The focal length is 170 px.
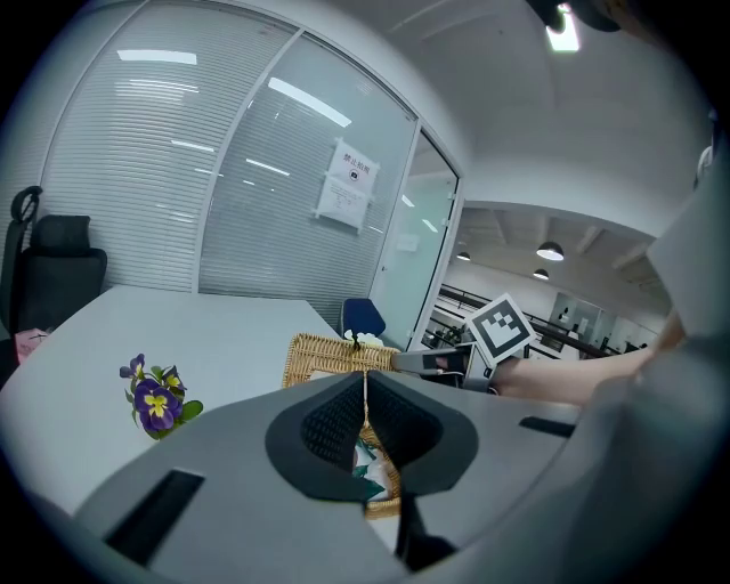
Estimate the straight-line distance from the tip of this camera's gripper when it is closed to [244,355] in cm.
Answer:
46.4

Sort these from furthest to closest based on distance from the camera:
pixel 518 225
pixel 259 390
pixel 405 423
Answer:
pixel 518 225
pixel 259 390
pixel 405 423

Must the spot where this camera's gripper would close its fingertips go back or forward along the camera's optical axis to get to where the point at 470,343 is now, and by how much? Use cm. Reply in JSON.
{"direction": "forward", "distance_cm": 6.7}

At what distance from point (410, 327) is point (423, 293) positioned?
45.6 centimetres

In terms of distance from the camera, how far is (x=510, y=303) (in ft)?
0.550

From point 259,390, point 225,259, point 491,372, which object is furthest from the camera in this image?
point 225,259

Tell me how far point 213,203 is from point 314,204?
498mm

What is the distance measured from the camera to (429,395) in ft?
0.237

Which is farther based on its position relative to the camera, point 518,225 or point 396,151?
point 518,225

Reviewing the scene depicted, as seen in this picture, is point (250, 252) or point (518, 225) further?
point (518, 225)

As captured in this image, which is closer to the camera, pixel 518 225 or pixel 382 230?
pixel 382 230

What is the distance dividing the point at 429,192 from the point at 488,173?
0.913 metres

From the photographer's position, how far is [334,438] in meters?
0.070

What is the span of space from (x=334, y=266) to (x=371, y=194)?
0.536 meters

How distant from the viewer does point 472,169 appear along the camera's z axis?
5.958 ft

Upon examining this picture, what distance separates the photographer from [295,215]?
2.716 ft

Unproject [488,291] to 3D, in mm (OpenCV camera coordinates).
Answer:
(3093, 62, 3722)

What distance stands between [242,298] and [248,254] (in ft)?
0.698

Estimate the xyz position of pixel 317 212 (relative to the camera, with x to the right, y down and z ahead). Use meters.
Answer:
(-0.253, -0.420, 0.887)

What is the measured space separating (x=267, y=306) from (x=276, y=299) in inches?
4.46

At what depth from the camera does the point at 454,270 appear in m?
4.329

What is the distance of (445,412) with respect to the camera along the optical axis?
57mm

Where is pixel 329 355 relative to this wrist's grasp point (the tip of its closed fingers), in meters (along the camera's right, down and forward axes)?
(-0.059, 0.046, 0.135)

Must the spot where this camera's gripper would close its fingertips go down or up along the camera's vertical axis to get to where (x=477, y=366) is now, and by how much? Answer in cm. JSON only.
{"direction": "down", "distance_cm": 3.6}

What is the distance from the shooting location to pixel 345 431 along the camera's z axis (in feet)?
0.256

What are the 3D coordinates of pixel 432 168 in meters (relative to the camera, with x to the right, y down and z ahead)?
(0.739, -1.292, 1.550)

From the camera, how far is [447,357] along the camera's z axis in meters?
0.200
